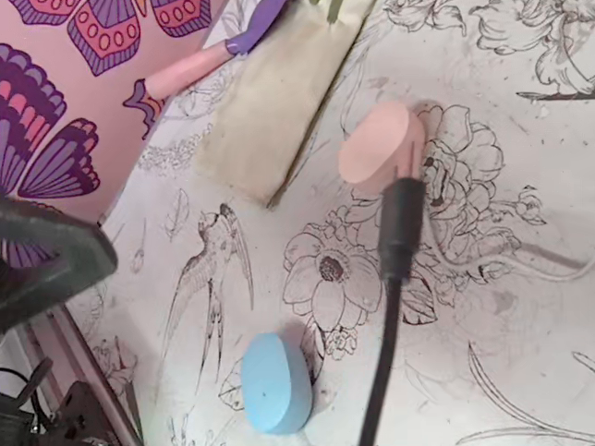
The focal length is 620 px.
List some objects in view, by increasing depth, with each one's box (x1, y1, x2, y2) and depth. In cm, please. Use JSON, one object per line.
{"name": "light blue round object", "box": [241, 332, 311, 434], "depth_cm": 37.4}
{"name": "pink round plug", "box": [339, 101, 426, 195], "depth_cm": 38.8}

